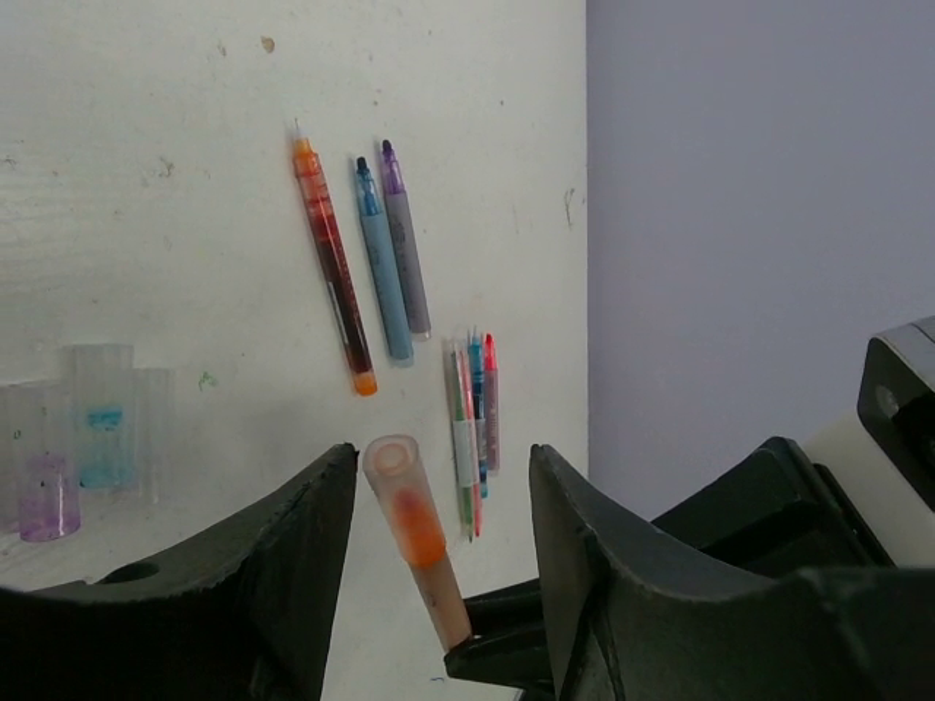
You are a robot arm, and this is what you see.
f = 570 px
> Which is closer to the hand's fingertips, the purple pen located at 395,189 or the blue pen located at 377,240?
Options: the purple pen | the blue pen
the blue pen
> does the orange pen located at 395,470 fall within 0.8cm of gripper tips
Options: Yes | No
No
